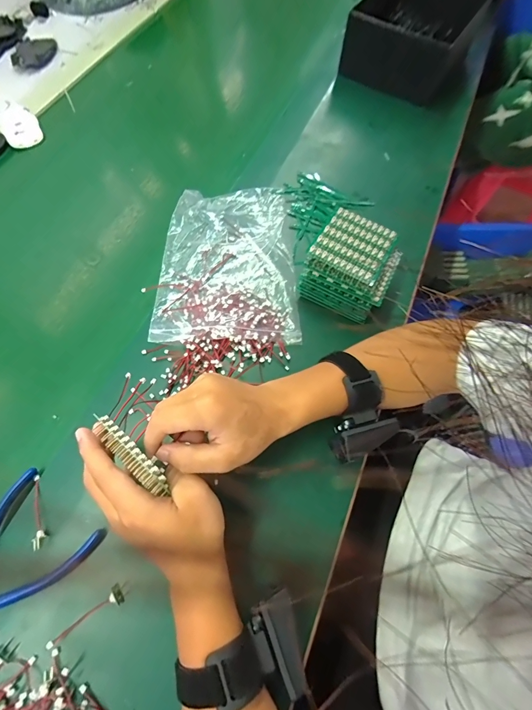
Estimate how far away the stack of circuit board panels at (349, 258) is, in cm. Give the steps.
Opposite edges: (369, 219), (328, 309)
Real size ≈ 11.7 cm
Size in pixels = sqrt((369 - 328)^2 + (309 - 219)^2) = 99 px
Focal length ≈ 330 px
Distance from the camera = focal length * real size / size in pixels = 330 * 11.7 / 99 = 39.0 cm
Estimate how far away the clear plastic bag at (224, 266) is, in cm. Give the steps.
Opposite edges: (245, 189), (245, 339)
Real size ≈ 19.4 cm
Size in pixels = 339 - 189 = 150 px
Distance from the camera = focal length * real size / size in pixels = 330 * 19.4 / 150 = 42.7 cm
